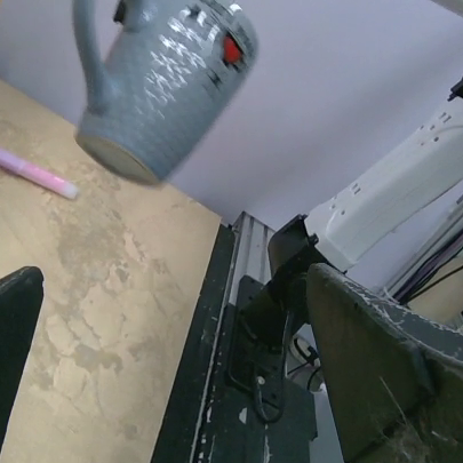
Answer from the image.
With the photo rotated by two full turns, is the mug to the right or left of the handle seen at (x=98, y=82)?

Right.

Taking error as where the robot ended minus where it should be, in image x increasing rightward: if it should be at the handle but ended at the mug, is the error negative or positive?

Positive.

